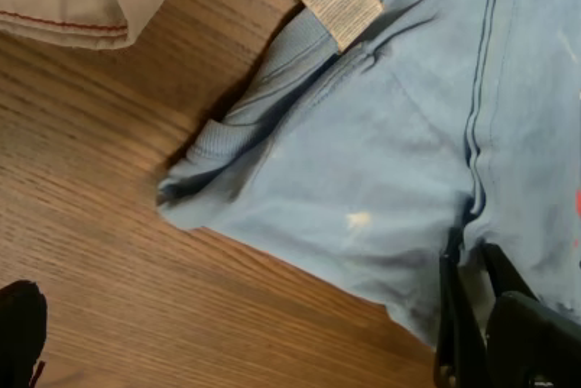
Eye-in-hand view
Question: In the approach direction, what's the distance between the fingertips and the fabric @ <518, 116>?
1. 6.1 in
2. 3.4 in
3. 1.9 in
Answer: 1

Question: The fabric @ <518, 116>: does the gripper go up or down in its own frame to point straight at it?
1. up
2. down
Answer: 2

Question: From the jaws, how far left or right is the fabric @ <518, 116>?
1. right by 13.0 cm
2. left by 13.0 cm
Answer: 1

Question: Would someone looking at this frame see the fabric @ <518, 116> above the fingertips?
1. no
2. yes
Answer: 2

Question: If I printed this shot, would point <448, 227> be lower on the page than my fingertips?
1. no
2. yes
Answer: 1

